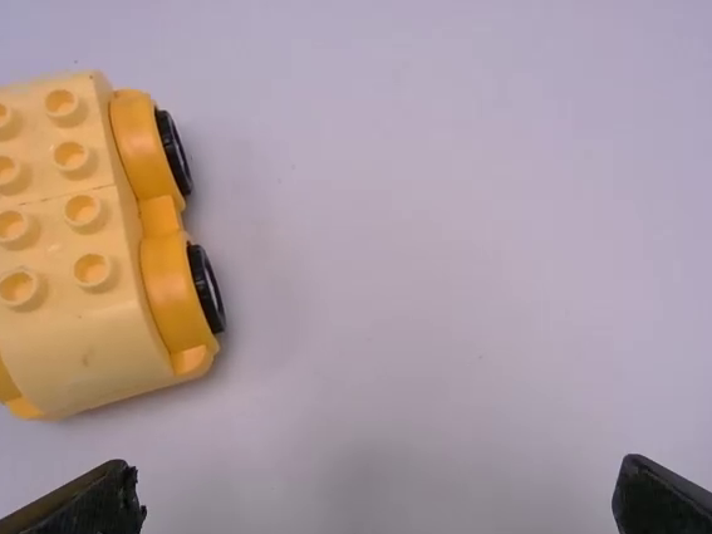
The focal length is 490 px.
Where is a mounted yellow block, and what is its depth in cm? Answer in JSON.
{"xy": [97, 309], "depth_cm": 11.2}
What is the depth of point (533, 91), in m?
0.195
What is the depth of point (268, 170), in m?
0.173
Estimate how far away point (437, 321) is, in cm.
16.1
